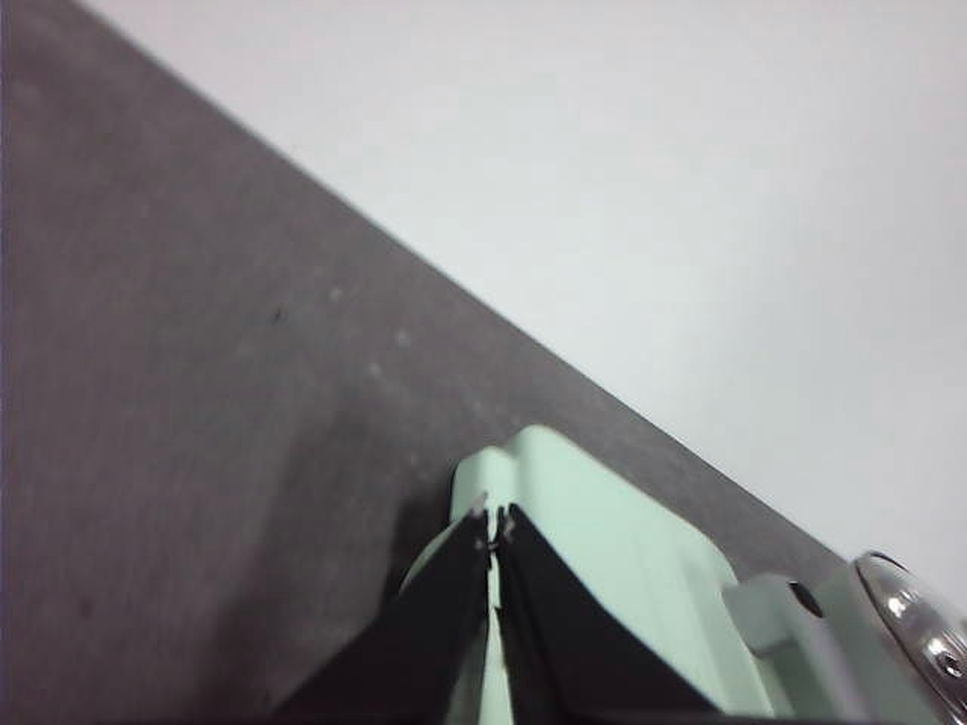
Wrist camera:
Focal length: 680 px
**Left or right of the gripper: the lid? Reply in plain English.**
From what I can see, right.

**in gripper frame, up/down to the lid? Reply in plain English.**
Move 7.2 inches down.

**i need the depth for the lid
Reply in plain English.**
Looks like 14.2 inches.

